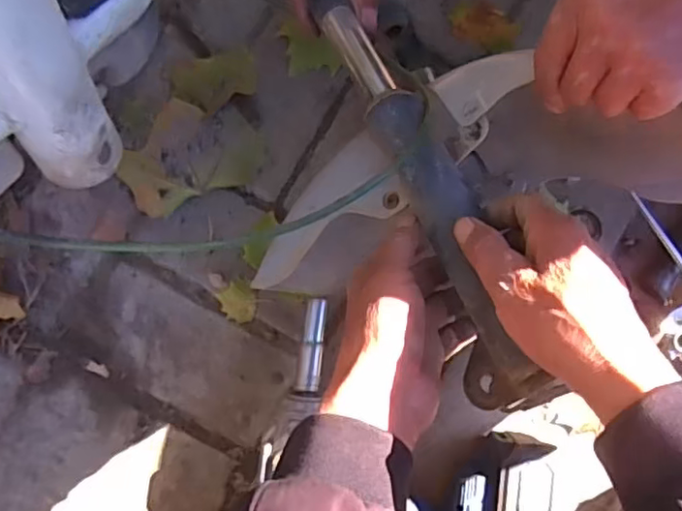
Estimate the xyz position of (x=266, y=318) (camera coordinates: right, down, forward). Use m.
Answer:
(-0.064, 0.056, 0.568)

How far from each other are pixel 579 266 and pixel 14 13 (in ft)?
0.891

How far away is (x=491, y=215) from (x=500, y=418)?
0.790 feet

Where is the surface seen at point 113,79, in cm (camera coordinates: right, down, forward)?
(-14.6, -11.5, 42.7)

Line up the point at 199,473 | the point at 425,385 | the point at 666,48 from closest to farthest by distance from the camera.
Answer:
the point at 666,48
the point at 425,385
the point at 199,473

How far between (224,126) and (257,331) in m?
0.187

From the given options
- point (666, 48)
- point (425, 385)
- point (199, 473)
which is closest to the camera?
point (666, 48)

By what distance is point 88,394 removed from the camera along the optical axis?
57.3 cm

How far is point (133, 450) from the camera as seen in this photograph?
56.7 centimetres

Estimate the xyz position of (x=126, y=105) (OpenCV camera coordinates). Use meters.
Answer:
(-0.195, -0.139, 0.603)

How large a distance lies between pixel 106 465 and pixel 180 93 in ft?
1.096

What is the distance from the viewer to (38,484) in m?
0.569

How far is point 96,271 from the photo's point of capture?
1.902 feet

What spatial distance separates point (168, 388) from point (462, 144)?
1.116 ft

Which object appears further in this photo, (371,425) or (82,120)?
(82,120)

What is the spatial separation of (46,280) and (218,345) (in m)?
0.154

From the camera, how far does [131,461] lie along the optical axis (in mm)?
565

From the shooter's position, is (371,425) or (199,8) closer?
(371,425)

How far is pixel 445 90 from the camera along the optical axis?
0.419 metres

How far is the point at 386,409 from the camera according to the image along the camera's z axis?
317 millimetres

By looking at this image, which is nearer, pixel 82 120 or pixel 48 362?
pixel 82 120

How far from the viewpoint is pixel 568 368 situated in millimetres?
277

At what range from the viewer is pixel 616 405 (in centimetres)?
25.7
